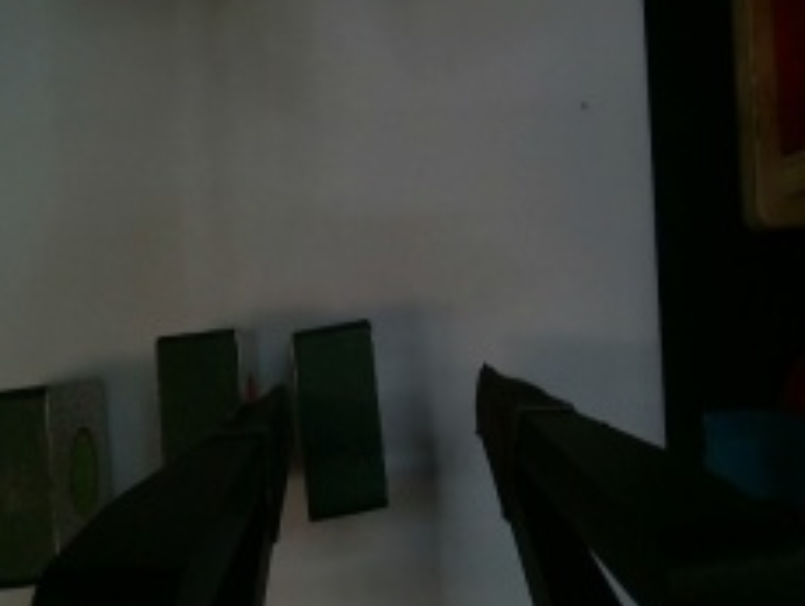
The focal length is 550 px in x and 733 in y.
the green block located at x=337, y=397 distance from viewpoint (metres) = 0.145
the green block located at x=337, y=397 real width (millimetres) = 21
